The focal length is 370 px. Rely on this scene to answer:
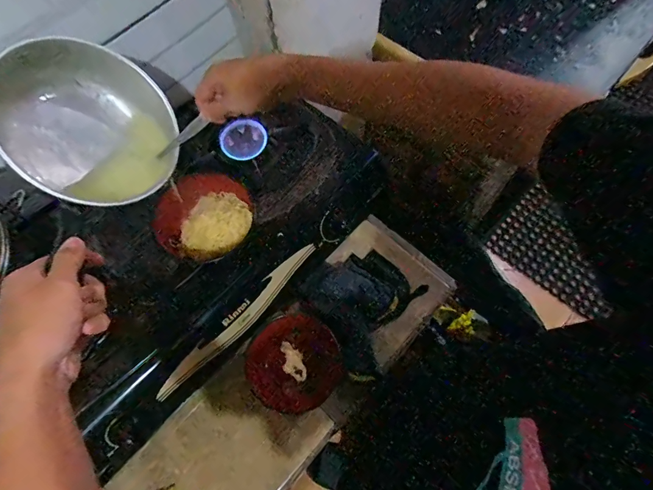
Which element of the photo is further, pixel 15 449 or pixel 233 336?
pixel 233 336

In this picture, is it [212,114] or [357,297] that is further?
[357,297]

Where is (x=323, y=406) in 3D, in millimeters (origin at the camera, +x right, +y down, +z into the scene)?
(-4, 262, 600)

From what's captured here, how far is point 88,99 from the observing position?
48.5 cm

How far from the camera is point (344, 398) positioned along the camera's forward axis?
60.4 cm

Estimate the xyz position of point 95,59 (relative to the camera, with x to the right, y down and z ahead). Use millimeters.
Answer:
(-298, -240, 478)

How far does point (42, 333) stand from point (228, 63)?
33.2 cm

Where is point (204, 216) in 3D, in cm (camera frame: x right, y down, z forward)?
(-18.0, -4.2, 54.7)

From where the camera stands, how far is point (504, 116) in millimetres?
489

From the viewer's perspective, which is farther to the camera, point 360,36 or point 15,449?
point 360,36

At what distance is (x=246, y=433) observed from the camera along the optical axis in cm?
61.5

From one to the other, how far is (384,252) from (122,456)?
50.1cm

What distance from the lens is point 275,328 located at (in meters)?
0.609

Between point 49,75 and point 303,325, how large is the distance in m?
0.487

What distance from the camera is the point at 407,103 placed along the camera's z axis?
1.847ft

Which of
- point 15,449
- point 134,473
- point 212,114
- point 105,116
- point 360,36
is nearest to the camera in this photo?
point 15,449

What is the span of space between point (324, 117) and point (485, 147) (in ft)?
0.872

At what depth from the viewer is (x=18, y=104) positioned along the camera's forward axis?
17.01 inches

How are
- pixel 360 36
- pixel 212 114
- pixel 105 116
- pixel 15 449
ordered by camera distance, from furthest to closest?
pixel 360 36, pixel 105 116, pixel 212 114, pixel 15 449

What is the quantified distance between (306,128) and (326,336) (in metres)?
0.363

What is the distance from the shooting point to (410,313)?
0.640m

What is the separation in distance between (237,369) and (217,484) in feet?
0.577

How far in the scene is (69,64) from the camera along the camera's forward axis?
0.463 m
